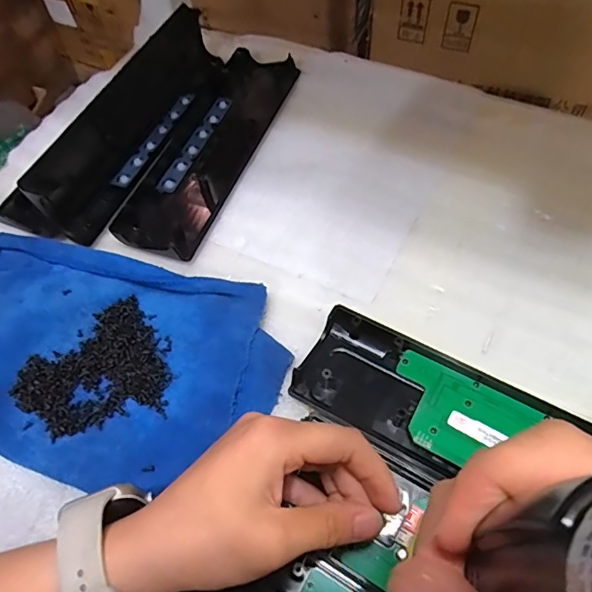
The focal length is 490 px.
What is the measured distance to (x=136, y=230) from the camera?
0.396m

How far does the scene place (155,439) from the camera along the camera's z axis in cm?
30.7

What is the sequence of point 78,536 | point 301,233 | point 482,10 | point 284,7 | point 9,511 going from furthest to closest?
point 284,7, point 482,10, point 301,233, point 9,511, point 78,536

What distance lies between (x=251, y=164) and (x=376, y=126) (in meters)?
0.119

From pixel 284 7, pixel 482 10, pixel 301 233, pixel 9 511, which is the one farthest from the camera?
pixel 284 7

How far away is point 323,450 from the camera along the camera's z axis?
0.234 m

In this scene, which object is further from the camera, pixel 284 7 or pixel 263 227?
pixel 284 7

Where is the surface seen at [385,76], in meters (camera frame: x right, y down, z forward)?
(0.089, -0.217, 0.489)

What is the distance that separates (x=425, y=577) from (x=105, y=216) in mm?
368

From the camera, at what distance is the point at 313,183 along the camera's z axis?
412 millimetres

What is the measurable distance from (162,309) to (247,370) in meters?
0.082

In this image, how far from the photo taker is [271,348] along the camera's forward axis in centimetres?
33.3

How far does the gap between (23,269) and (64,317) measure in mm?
62

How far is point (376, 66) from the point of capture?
1.629 feet

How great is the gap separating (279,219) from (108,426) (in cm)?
19.6

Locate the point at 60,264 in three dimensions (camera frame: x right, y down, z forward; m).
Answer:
(-0.181, -0.024, 0.381)

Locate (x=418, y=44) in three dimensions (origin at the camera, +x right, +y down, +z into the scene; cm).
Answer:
(23.0, -47.4, 93.2)

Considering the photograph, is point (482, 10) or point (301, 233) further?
point (482, 10)

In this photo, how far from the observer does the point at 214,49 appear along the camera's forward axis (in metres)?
0.518

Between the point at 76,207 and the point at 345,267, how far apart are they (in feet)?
0.724

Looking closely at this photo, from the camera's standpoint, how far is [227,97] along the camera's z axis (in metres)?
0.477

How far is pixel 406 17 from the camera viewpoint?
35.48 inches

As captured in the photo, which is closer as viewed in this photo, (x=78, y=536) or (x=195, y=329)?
(x=78, y=536)
